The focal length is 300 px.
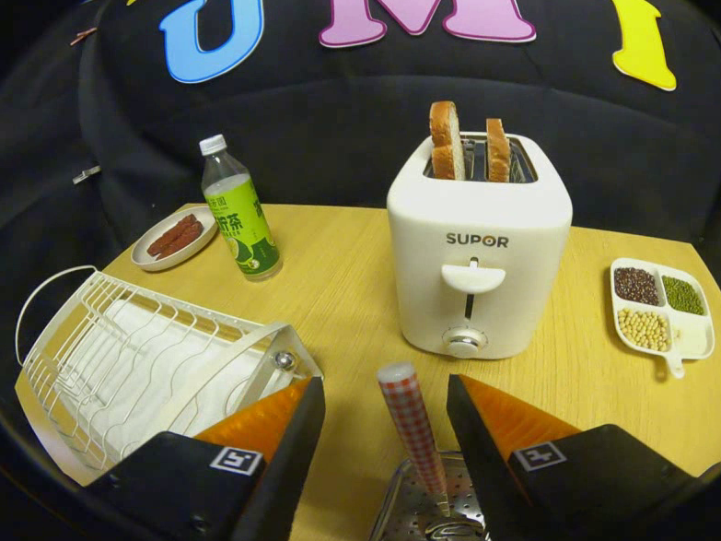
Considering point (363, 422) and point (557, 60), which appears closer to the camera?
point (363, 422)

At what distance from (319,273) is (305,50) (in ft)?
1.416

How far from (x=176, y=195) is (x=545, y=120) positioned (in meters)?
0.932

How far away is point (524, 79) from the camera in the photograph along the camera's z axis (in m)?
0.321

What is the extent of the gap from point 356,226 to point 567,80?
0.447 m

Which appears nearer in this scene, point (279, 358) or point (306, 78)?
point (279, 358)

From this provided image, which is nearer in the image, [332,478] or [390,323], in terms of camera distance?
[332,478]

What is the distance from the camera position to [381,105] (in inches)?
16.67

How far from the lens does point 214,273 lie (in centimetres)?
41.6

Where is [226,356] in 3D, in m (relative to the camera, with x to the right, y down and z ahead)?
(-0.075, 0.054, 0.149)

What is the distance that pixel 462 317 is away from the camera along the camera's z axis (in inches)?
7.86

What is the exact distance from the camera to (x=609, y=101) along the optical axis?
28.5cm

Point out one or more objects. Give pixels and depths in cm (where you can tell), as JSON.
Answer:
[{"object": "worktop", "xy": [343, 287], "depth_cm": 34.7}, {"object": "perforated basket", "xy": [418, 535]}, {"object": "bottle", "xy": [238, 206], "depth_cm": 31.2}, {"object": "white toaster", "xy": [479, 259], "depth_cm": 16.2}, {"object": "dish rack", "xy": [143, 358], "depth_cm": 28.2}]

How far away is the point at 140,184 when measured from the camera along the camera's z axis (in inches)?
29.21

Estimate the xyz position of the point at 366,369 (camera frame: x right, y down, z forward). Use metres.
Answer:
(0.003, 0.100, 0.255)

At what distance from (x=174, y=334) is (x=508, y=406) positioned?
0.354 metres

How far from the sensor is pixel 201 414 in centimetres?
22.0

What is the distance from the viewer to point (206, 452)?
68 millimetres
